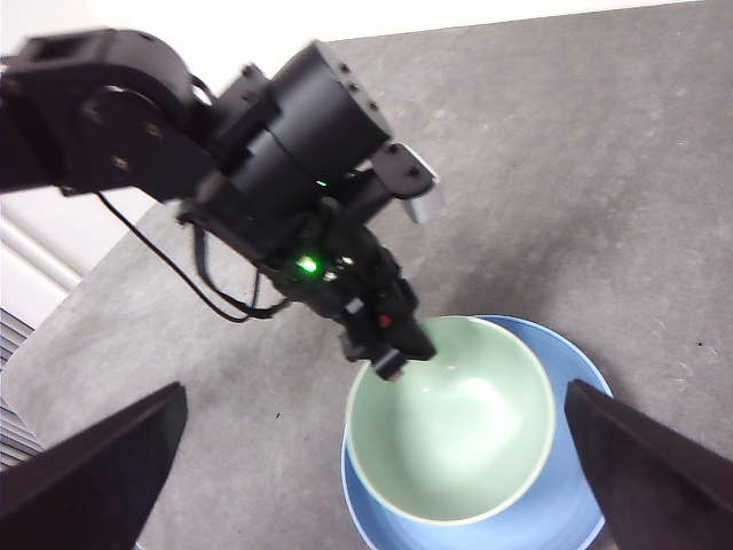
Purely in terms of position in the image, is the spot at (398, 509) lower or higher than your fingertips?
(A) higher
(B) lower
(B)
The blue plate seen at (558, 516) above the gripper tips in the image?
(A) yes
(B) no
(B)
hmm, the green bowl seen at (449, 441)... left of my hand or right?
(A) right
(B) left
(A)
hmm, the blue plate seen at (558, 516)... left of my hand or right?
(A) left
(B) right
(B)
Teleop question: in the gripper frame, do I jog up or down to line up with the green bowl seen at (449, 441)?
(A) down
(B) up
(A)
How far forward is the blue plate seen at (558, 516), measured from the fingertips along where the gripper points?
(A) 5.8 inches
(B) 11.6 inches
(A)
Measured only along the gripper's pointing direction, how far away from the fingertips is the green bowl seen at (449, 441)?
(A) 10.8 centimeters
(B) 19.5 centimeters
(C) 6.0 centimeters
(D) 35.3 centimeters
(B)
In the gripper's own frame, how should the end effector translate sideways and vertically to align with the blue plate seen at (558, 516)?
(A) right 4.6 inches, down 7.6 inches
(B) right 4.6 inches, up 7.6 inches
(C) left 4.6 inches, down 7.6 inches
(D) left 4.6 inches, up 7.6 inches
(A)
